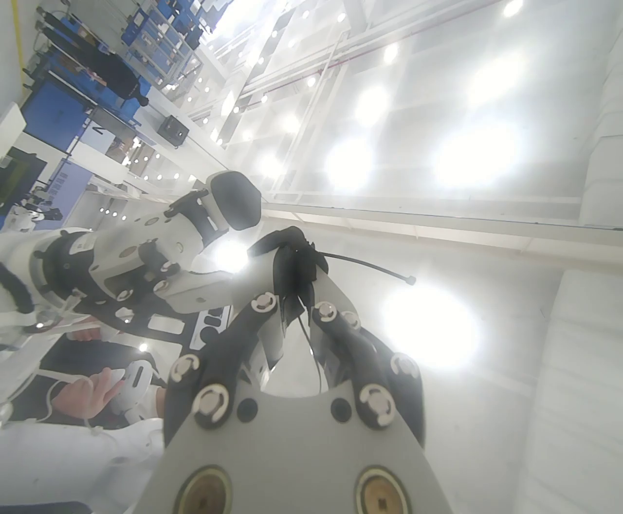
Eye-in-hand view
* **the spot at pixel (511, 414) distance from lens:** 4032 mm.
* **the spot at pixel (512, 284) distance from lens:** 4458 mm.
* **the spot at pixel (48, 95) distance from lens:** 4168 mm.
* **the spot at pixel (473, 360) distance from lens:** 4478 mm.
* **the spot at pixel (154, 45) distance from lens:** 4295 mm.
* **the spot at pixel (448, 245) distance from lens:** 5208 mm.
